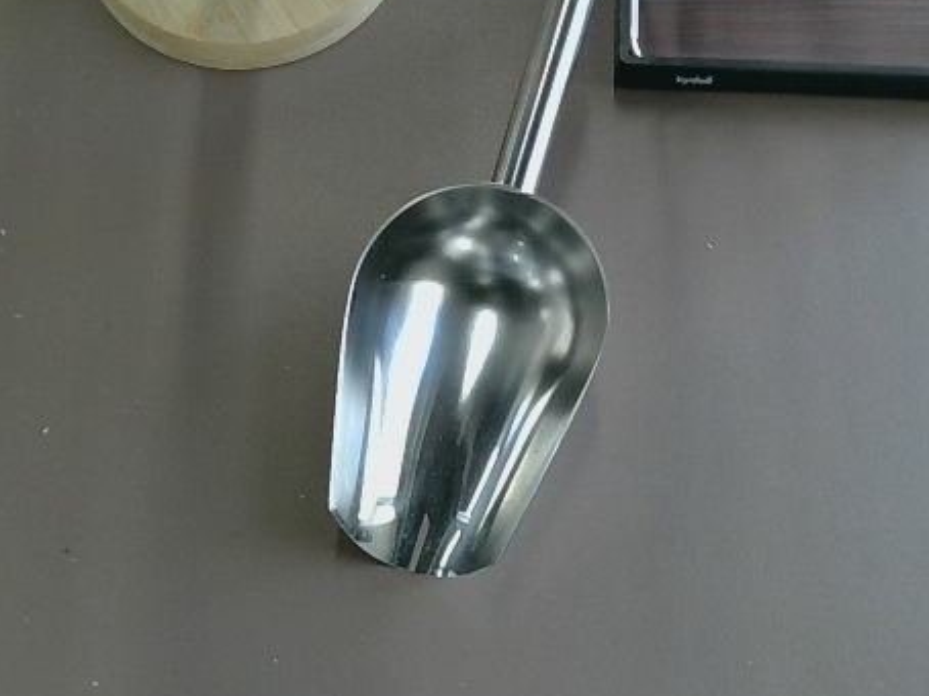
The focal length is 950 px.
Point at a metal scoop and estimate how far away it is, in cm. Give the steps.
Position in the image: (475, 308)
Endpoints: (377, 233), (607, 299)
Span in pixels = sqrt((607 - 377)^2 + (299 - 233)^2) = 239 px
Real span: about 8.9 cm
Depth = focal length * real span / span in pixels = 950 * 8.9 / 239 = 35.4 cm
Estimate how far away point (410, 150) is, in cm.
41.2
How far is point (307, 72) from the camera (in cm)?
42.3
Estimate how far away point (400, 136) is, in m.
0.41
